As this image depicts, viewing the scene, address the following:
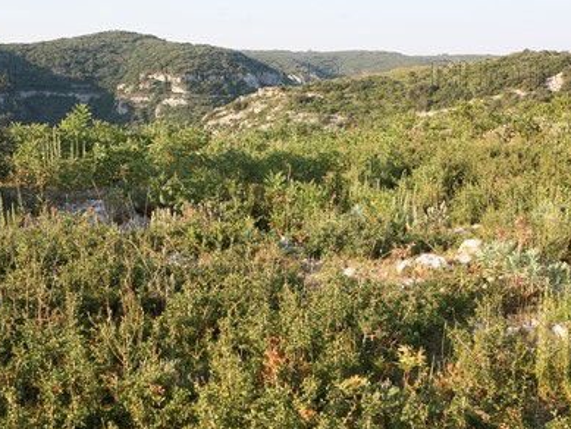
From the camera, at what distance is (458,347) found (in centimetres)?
434

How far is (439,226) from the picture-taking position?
7424 mm

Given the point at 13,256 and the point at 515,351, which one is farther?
the point at 13,256

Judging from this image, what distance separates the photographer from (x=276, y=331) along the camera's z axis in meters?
4.44

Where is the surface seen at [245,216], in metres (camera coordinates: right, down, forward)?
(-0.48, 0.03, 7.46)

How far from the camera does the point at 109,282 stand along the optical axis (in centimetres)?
516

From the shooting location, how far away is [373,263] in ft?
21.1

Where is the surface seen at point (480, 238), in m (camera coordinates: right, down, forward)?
(2.19, 0.27, 6.90)

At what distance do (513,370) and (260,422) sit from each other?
5.56 feet

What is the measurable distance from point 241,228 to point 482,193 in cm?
339

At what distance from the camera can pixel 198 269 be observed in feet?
18.5

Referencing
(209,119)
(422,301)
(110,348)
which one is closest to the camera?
(110,348)

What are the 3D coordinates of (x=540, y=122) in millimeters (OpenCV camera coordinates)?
(5058, -1813, 12280)

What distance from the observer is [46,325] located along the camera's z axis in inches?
178

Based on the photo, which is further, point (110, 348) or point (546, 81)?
point (546, 81)

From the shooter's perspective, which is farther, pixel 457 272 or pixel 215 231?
pixel 215 231

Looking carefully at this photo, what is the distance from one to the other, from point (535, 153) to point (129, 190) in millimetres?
6321

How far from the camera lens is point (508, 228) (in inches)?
276

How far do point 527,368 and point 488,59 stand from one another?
7642cm

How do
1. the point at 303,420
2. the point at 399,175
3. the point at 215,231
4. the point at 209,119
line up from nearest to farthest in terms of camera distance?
the point at 303,420
the point at 215,231
the point at 399,175
the point at 209,119

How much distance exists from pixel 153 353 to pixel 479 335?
224 centimetres

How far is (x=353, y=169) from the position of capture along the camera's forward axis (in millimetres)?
9195

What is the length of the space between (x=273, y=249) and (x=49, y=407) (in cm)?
282
